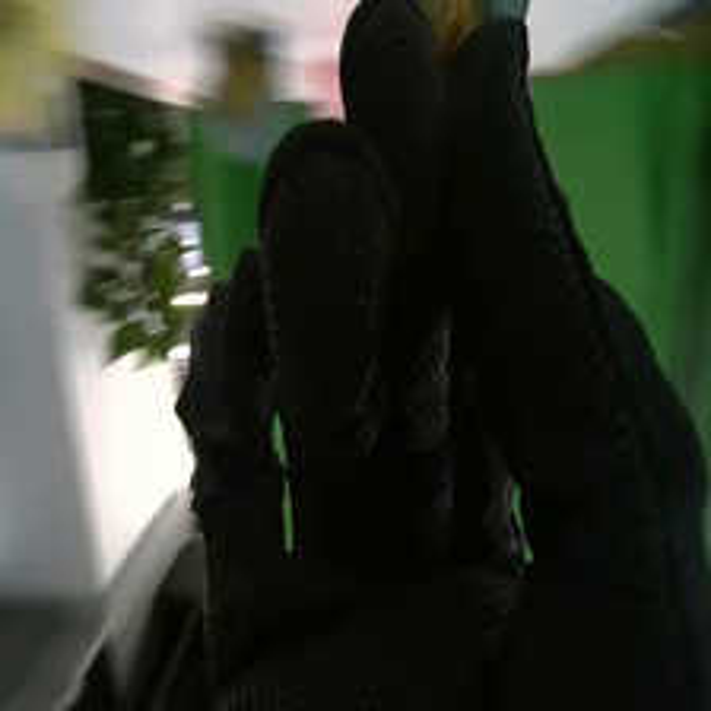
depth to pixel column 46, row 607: 2.95 metres.
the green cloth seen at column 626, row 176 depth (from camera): 1.13 metres.
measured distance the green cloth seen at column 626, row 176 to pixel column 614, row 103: 0.14 metres.
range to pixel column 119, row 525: 3.07 metres.
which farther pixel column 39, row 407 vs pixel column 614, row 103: Pixel column 39, row 407.
